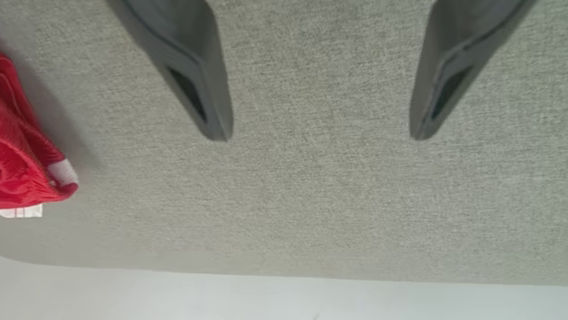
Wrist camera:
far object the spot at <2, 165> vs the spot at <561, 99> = spot at <2, 165>
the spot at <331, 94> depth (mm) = 203
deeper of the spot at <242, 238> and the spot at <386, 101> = spot at <242, 238>
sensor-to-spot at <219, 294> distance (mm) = 649
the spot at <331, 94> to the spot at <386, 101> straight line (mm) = 25
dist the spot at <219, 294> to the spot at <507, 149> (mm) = 527
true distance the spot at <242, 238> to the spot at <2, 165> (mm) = 177
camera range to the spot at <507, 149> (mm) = 200
